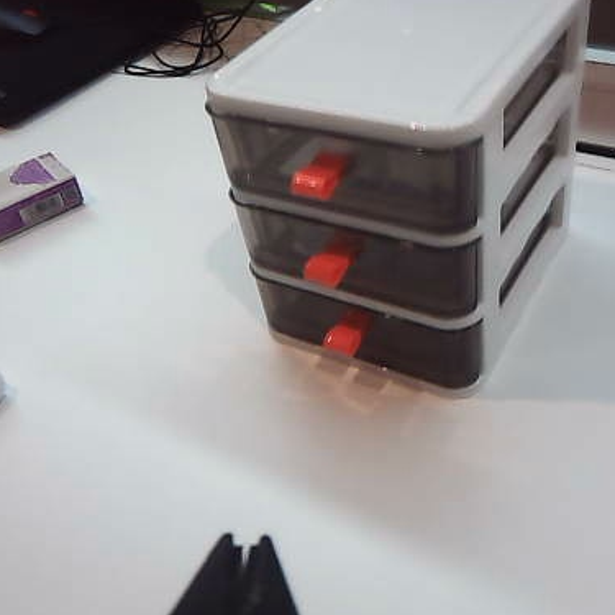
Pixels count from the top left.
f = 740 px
the drawer @ (437, 356) distance along gripper axis: 0.235 m
lateral correction for the drawer @ (437, 356): Right
